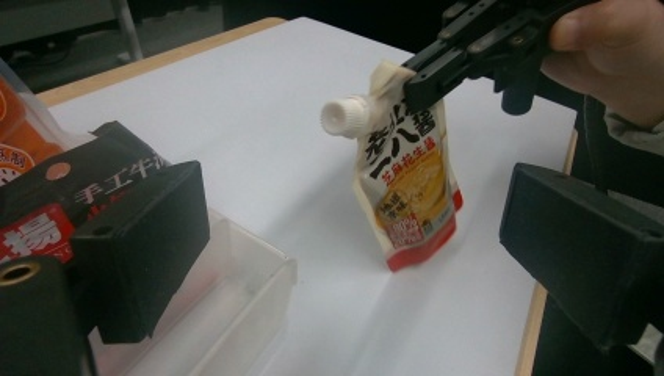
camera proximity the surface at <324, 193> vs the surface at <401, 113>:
surface at <401, 113>
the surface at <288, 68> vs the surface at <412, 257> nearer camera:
surface at <412, 257>
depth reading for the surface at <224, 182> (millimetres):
321
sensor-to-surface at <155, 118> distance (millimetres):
383
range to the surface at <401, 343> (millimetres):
230
